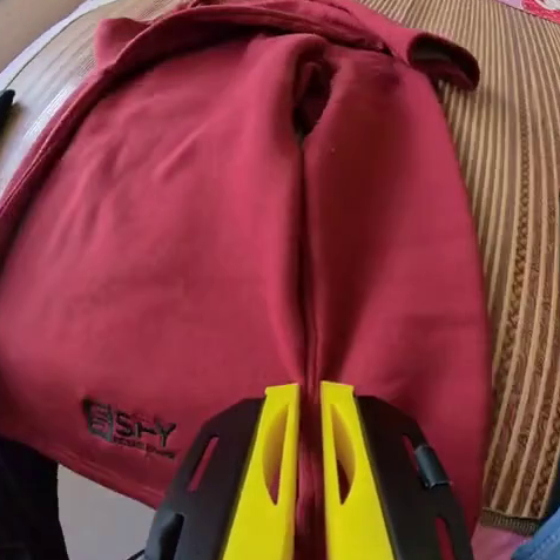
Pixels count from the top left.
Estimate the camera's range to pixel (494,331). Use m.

0.196 m

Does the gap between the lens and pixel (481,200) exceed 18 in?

no

